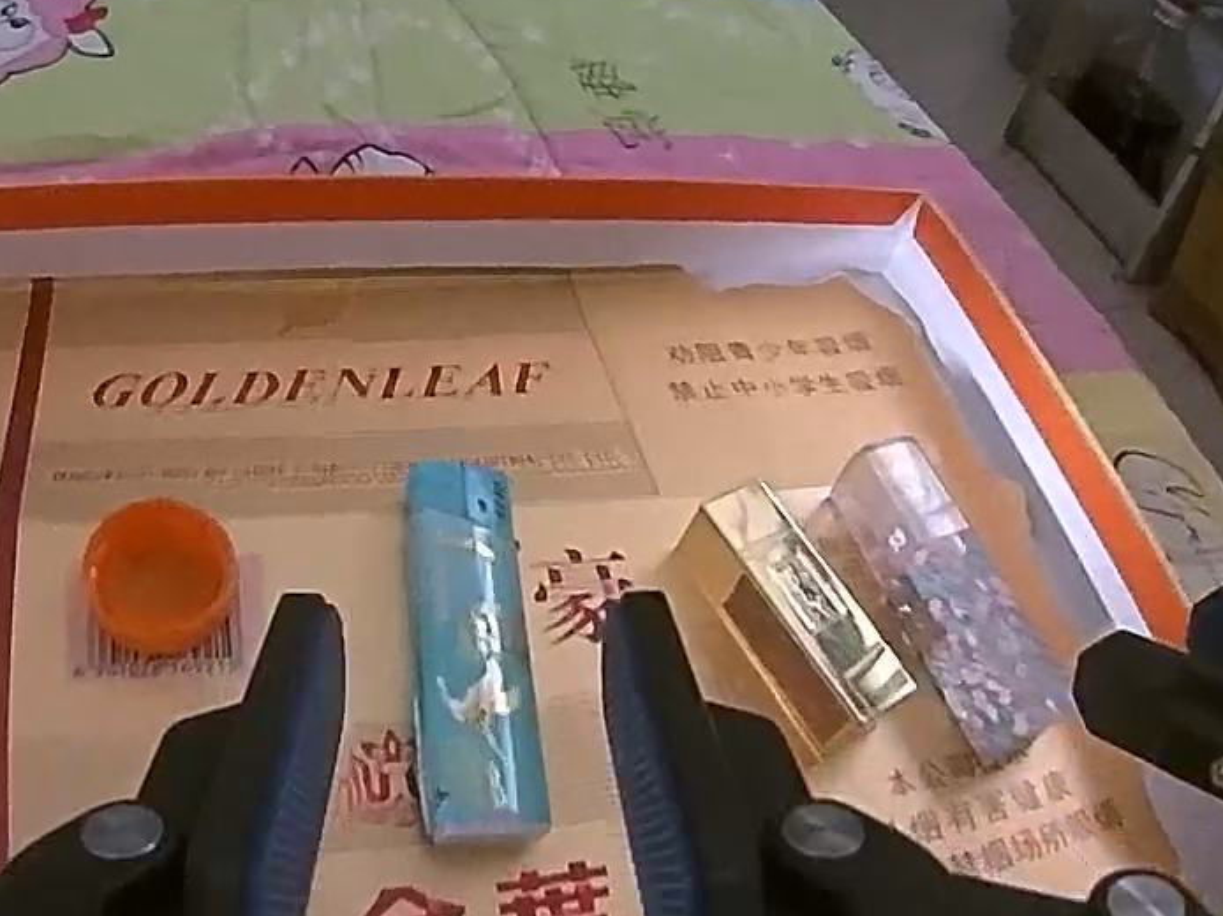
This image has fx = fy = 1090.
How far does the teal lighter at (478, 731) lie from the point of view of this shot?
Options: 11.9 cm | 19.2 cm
19.2 cm
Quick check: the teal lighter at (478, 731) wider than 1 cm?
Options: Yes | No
Yes
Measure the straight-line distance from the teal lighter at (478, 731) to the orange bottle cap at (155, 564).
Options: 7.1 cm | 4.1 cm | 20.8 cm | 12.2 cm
7.1 cm
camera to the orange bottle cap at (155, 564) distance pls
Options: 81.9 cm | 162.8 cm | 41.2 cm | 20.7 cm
20.7 cm
